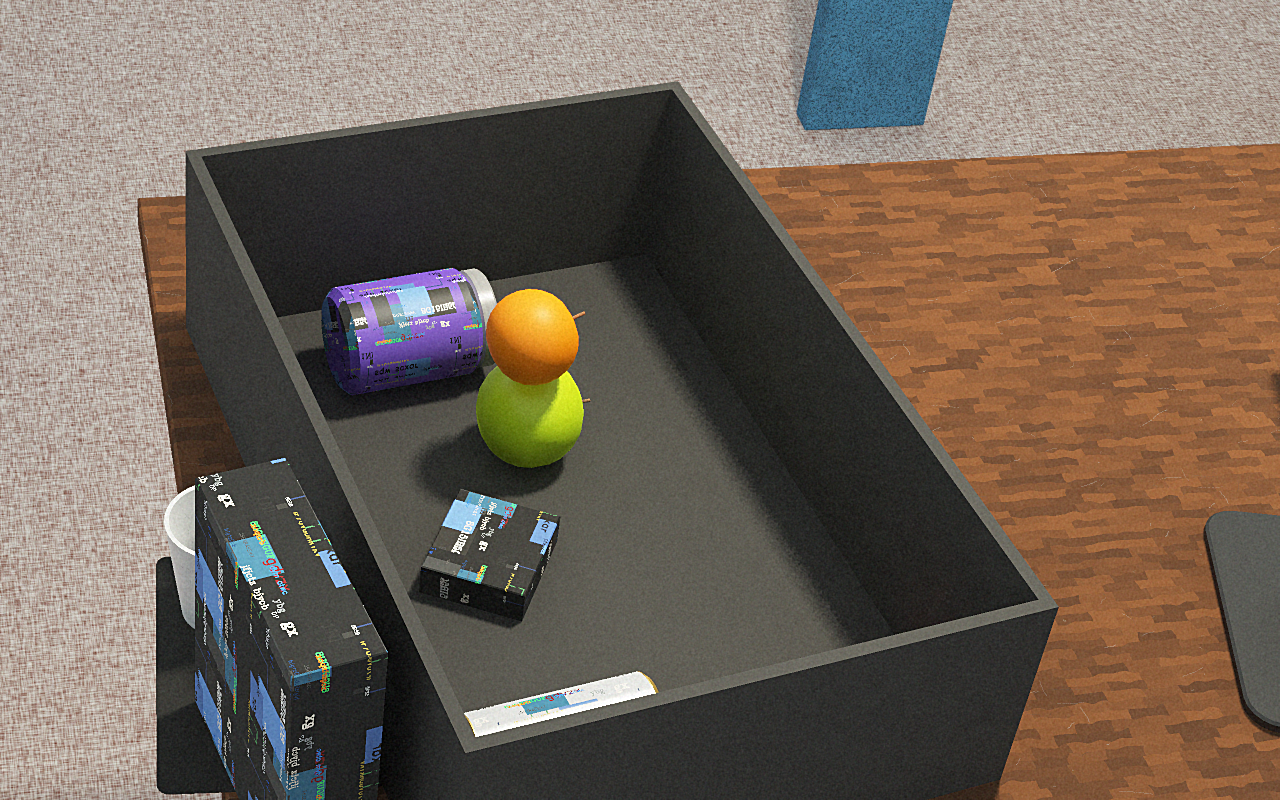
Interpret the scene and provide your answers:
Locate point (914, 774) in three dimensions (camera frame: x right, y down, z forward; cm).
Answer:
(18.1, 24.7, 158.7)

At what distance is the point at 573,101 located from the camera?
6.169 ft

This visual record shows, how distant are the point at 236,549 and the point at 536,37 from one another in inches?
102.30

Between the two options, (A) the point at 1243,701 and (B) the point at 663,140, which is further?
(B) the point at 663,140

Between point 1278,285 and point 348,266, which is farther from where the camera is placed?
point 1278,285

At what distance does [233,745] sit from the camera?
152.5 centimetres

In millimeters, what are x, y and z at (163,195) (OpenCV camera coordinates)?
(-693, -297, 3500)

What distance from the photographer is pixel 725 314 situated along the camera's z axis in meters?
1.89

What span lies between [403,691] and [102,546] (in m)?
1.57

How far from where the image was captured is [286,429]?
1.64 metres

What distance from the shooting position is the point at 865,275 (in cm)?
203.9

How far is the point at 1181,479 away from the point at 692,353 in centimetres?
39.8

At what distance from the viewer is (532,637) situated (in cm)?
167.7

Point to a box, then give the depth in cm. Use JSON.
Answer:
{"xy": [282, 644], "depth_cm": 137.3}

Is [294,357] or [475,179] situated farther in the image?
[475,179]

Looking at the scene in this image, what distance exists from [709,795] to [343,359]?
49.1 centimetres

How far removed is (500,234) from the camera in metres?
1.94

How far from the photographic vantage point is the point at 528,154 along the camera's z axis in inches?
74.58
